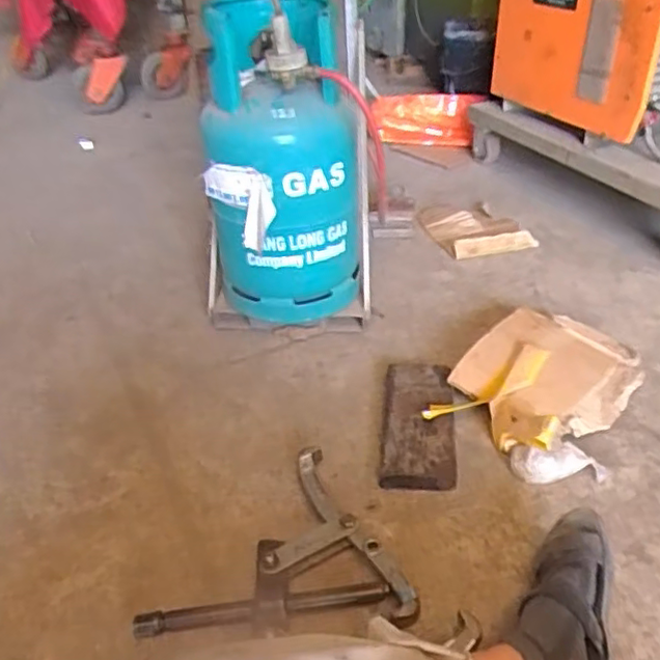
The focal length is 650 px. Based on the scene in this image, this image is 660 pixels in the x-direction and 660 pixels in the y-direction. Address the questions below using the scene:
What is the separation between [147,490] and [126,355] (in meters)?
0.428

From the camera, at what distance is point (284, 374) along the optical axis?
129.2cm

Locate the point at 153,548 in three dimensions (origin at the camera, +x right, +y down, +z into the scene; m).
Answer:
(-0.260, 0.322, 0.963)

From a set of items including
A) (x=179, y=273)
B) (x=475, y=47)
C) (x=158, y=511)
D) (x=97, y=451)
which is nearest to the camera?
(x=158, y=511)

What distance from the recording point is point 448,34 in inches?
97.73

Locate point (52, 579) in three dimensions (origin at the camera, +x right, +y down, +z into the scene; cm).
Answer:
(-38.2, 34.5, 90.8)

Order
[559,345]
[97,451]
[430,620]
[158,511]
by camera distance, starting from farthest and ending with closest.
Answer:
1. [559,345]
2. [97,451]
3. [158,511]
4. [430,620]

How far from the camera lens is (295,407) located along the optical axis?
1210 millimetres

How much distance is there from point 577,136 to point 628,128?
0.179 metres

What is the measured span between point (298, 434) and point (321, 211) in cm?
41.6

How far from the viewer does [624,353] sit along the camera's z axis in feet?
4.221

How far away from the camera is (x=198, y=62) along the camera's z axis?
2.709 metres

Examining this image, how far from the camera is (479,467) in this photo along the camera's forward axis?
1.066m

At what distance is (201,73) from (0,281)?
1.462 metres

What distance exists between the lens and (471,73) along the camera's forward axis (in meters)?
2.564

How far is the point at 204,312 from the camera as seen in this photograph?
4.884 feet

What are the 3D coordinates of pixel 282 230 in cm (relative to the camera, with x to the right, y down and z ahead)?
(-8.8, -18.7, 124.4)

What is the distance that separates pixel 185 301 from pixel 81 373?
318mm

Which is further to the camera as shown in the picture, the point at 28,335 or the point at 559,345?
the point at 28,335

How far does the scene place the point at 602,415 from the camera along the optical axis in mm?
1109

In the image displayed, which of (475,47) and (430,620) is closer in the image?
(430,620)

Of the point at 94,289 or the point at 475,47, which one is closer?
the point at 94,289

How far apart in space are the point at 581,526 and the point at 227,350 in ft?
2.617
